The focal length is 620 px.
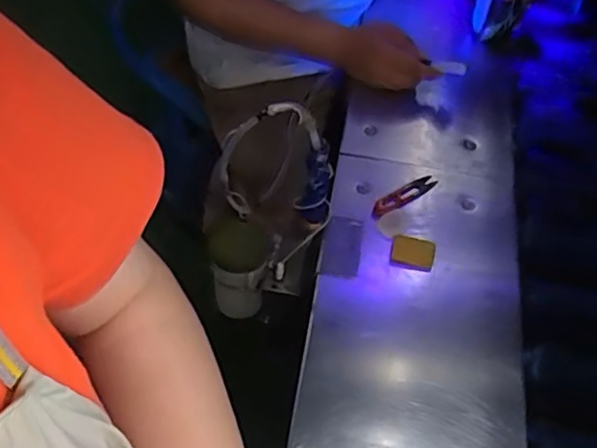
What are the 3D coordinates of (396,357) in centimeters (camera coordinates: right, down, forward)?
(11.3, 15.4, 71.6)

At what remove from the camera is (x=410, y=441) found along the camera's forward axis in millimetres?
623

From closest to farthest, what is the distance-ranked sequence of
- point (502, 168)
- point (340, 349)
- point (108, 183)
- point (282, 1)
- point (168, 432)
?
point (108, 183) → point (168, 432) → point (340, 349) → point (502, 168) → point (282, 1)

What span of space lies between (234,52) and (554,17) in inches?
21.87

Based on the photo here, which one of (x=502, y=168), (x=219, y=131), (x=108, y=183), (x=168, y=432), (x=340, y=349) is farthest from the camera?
(x=219, y=131)

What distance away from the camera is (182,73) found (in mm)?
1159

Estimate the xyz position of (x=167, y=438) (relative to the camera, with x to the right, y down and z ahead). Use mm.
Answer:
(-69, 112, 325)

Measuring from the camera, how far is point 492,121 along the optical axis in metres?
0.88

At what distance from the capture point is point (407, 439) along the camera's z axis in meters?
0.62

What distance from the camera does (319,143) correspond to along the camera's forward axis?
658 millimetres

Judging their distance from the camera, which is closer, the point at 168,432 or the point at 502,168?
the point at 168,432

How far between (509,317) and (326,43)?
0.45 metres

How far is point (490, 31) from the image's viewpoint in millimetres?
941

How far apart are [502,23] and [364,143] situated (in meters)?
0.29

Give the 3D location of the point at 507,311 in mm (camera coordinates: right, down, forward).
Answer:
(258, 108, 762)

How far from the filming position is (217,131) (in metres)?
1.13

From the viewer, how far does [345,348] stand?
2.369 feet

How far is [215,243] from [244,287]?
3.17 inches

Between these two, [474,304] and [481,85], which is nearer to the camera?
[474,304]

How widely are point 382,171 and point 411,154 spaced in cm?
5.8

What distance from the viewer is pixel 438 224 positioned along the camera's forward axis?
0.79m

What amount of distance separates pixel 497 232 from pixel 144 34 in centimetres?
72.7

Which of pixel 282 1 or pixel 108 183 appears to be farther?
pixel 282 1
